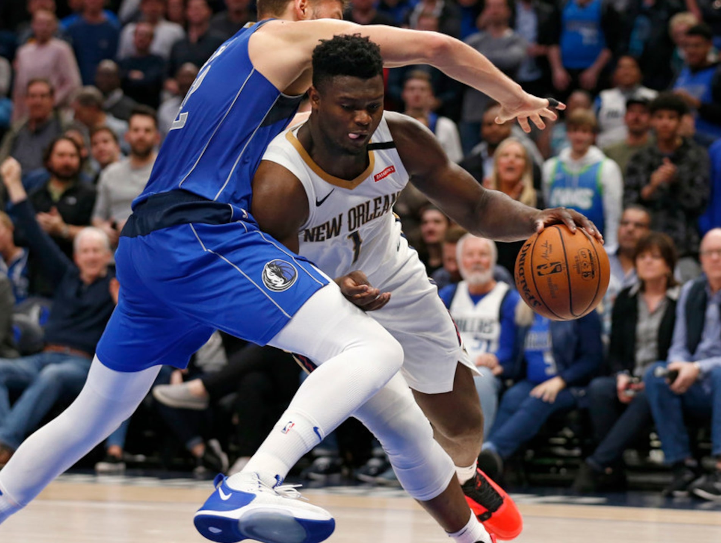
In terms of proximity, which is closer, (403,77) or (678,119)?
(678,119)

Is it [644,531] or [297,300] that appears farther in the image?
[644,531]

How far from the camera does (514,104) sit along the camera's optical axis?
356cm

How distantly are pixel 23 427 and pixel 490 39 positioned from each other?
5054 mm

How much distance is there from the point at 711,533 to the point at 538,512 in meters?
0.99

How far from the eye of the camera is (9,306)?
852 centimetres

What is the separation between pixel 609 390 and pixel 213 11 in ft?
22.5

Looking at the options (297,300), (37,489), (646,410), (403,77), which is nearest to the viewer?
(297,300)

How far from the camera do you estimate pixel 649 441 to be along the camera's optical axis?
25.8 feet

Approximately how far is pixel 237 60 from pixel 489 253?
471 centimetres

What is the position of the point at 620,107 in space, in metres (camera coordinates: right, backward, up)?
(2.05, -9.90, 1.29)

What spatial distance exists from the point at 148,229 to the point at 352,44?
0.71m

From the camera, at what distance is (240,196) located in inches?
131

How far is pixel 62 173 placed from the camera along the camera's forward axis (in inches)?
369

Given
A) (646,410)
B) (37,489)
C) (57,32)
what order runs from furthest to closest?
(57,32) > (646,410) > (37,489)

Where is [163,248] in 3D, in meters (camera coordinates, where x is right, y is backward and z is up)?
(-0.51, -3.20, 0.06)

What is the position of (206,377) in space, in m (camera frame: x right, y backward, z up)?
(-1.00, -8.10, -0.69)

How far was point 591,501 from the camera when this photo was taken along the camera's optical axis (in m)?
6.99

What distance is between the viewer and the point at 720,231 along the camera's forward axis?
757cm

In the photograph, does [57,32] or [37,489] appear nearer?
[37,489]

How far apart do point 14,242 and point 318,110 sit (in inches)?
269

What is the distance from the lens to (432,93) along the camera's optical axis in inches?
385

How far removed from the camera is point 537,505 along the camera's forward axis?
669 centimetres
